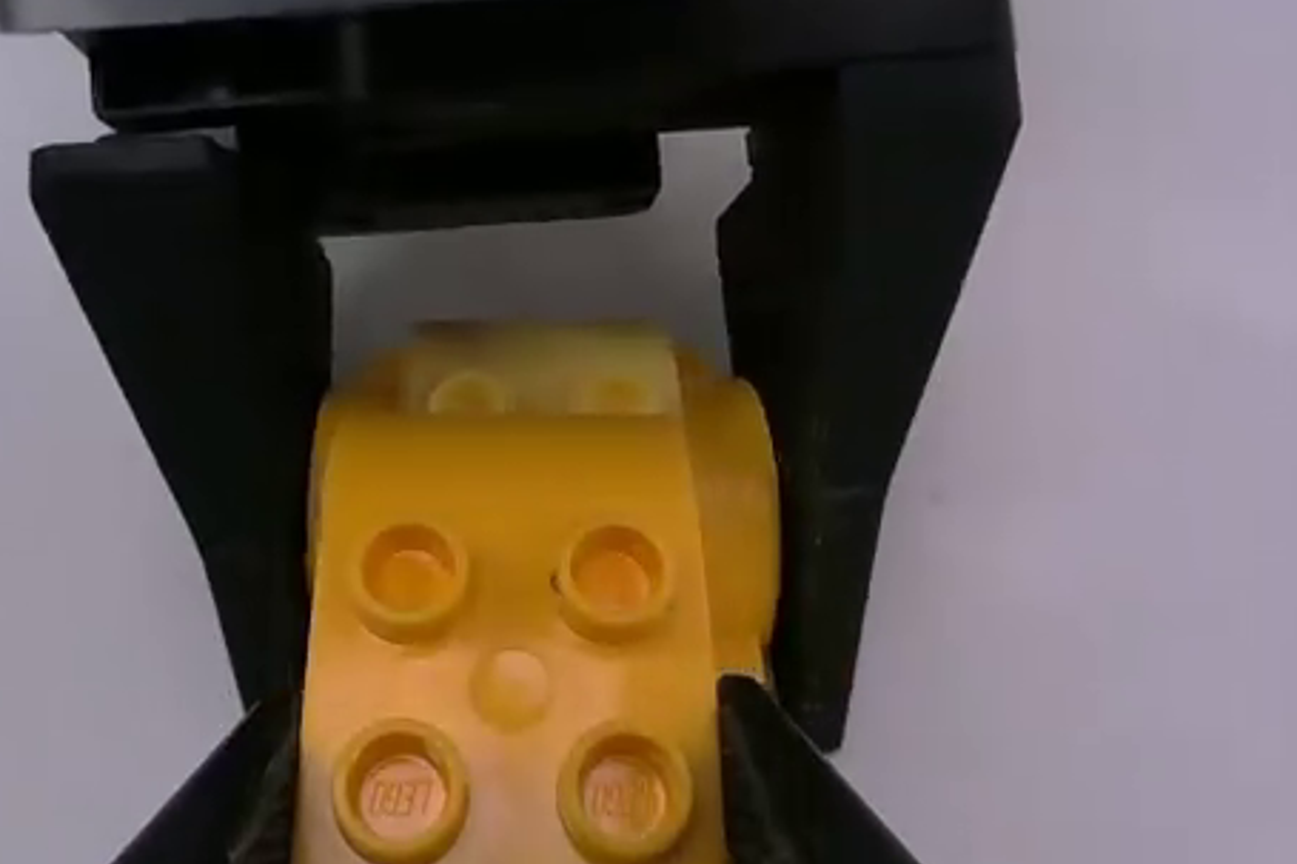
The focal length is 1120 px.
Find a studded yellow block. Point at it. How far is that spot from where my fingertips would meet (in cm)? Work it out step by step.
Where the fingertips would meet: pixel (516, 748), depth: about 9.5 cm
Studded yellow block: pixel (545, 551), depth: about 9.4 cm
Ahead = object depth - fingertip depth = 9.4 - 9.5 = -0.1 cm
Right of the fingertips: about 0.2 cm
Down from the fingertips: about -1.7 cm
Total distance = sqrt(ahead^2 + right^2 + down^2) = sqrt((-0.1)^2 + 0.2^2 + (-1.7)^2) = 1.7 cm
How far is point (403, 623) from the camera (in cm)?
8.7
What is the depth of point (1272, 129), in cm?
20.8
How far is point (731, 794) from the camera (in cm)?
8.5
